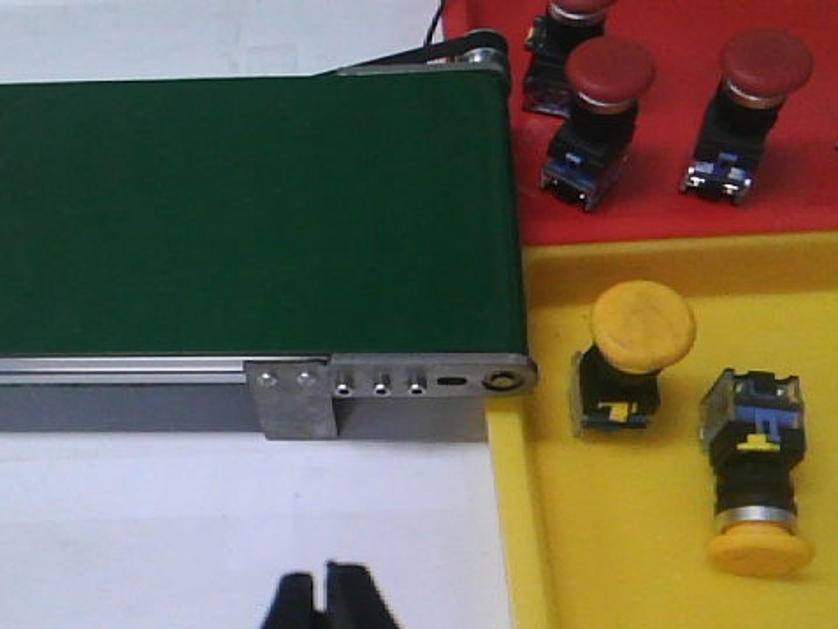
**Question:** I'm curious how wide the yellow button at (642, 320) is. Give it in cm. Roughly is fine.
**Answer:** Around 4 cm across.

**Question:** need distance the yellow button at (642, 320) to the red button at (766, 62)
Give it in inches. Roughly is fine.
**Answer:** Roughly 6 in in a straight line.

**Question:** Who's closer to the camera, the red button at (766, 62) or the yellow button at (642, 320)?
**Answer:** Should be the yellow button.

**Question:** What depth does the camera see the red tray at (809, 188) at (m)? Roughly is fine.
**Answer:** It's 0.44 m away.

